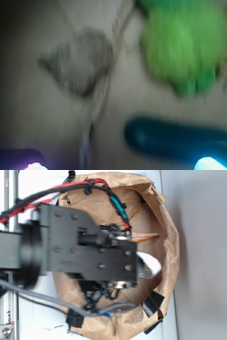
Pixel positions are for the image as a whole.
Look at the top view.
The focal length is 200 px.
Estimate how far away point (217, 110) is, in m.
0.126
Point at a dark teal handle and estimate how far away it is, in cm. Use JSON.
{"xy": [177, 134], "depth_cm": 11.1}
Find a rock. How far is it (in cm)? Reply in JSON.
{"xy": [78, 61], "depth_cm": 9.1}
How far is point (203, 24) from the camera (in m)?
0.087
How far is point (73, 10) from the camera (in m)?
0.113
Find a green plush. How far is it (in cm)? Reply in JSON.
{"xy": [181, 35], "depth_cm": 8.8}
